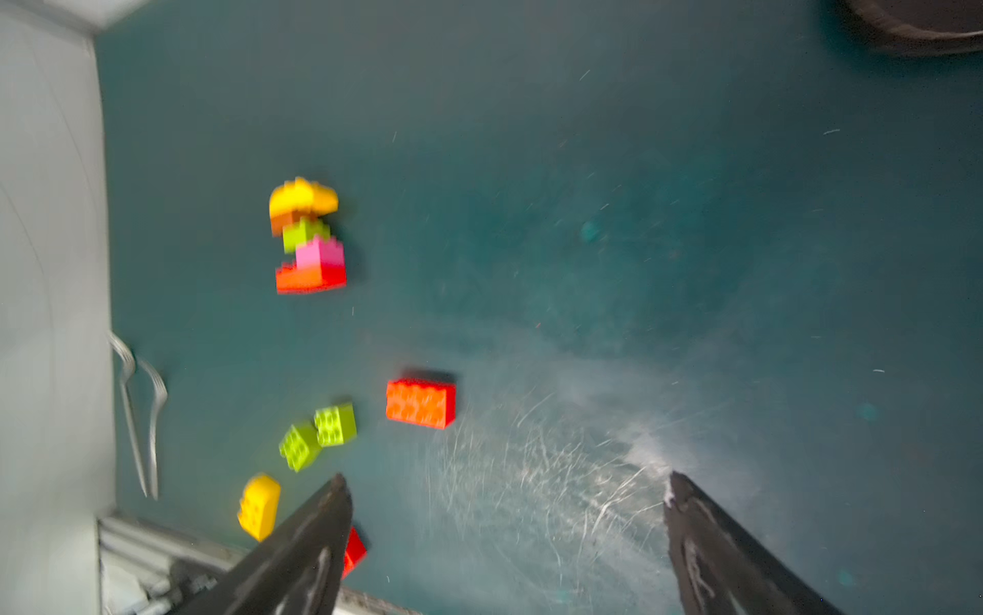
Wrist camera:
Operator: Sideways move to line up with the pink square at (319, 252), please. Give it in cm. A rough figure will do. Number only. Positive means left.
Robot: 18
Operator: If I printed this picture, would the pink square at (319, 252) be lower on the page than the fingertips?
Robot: No.
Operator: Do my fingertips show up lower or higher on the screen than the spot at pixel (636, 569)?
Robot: Higher.
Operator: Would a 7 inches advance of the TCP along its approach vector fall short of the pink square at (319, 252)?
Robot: Yes.
